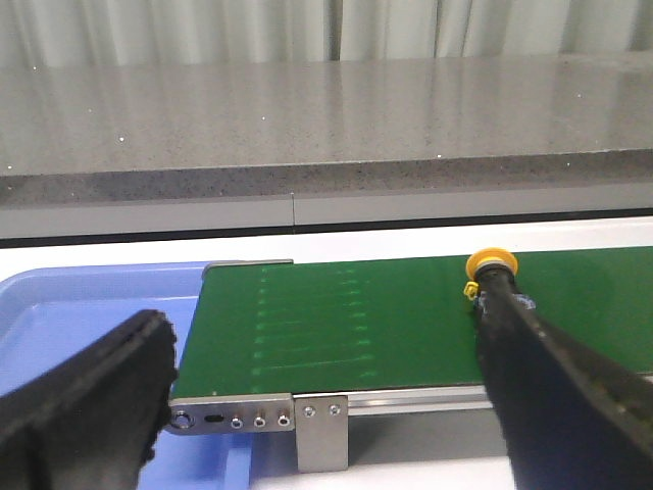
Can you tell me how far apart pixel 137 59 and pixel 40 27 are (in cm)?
17.6

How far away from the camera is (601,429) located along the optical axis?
74 millimetres

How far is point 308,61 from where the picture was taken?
3.254 feet

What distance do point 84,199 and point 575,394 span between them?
0.583 meters

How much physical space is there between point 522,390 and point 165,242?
0.547m

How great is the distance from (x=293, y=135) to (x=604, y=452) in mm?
597

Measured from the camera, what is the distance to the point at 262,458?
0.357 m

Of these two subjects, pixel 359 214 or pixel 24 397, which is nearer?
pixel 24 397

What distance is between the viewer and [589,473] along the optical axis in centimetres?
7.8

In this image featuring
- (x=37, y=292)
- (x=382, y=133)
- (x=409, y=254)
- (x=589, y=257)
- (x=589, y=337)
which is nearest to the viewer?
(x=589, y=337)

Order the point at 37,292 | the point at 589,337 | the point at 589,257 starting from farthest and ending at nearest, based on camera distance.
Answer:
the point at 37,292 → the point at 589,257 → the point at 589,337

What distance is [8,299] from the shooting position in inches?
18.48

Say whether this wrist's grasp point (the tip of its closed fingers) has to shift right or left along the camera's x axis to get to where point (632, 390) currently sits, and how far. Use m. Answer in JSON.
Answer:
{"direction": "right", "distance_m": 0.045}

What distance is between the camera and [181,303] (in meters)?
0.495

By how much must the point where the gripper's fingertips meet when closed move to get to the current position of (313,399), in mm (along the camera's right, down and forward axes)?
(-8, 75, 195)

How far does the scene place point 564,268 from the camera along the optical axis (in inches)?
16.60

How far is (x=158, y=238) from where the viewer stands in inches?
23.86

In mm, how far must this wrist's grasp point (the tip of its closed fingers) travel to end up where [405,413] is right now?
234

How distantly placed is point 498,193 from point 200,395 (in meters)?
0.429

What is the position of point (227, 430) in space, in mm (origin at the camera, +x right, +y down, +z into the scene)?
(-62, 127, 312)

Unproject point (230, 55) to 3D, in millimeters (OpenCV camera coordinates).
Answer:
(-187, -325, 971)

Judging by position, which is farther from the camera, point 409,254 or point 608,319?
point 409,254

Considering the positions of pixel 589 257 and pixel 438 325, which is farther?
pixel 589 257

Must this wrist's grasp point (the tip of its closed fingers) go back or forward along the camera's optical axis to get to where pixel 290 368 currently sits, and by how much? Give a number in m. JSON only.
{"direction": "forward", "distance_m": 0.214}

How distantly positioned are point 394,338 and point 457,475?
0.102m

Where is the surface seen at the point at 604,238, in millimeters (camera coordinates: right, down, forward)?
(323, 16, 591)

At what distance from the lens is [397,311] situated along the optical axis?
1.241 feet
